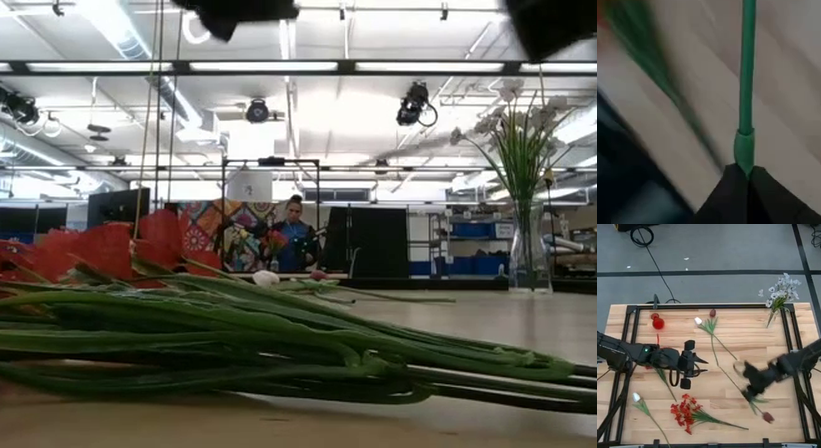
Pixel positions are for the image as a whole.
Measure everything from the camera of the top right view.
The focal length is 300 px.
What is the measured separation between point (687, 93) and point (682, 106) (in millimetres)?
16

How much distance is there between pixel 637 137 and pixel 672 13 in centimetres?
15.4

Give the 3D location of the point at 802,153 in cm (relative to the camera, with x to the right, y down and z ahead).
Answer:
(7.4, 3.3, 23.6)

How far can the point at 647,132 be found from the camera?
0.35 m

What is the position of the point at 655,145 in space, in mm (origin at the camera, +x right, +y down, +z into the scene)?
(-60, 38, 346)

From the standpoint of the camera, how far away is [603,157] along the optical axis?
0.38 meters

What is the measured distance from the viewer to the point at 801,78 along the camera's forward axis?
22.2 centimetres

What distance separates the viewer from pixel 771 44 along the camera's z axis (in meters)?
0.23

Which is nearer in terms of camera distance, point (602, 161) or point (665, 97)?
point (665, 97)

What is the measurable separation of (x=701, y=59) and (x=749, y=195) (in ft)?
0.67

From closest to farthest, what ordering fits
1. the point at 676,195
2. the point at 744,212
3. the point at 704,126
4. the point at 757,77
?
the point at 744,212
the point at 757,77
the point at 704,126
the point at 676,195

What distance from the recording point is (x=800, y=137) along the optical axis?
0.23 metres

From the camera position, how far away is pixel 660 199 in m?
0.36

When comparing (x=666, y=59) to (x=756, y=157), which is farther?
(x=666, y=59)

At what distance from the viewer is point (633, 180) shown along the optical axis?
1.214 feet

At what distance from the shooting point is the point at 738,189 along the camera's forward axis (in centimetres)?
8.3

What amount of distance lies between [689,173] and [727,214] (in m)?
0.26

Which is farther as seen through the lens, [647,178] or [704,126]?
[647,178]

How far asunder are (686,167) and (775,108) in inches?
5.08

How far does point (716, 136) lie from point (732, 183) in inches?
7.90

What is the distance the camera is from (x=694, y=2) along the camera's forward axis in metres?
0.27

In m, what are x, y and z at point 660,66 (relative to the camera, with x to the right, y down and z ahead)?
(-0.048, -0.044, 0.304)

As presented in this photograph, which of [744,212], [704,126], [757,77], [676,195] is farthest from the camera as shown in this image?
[676,195]
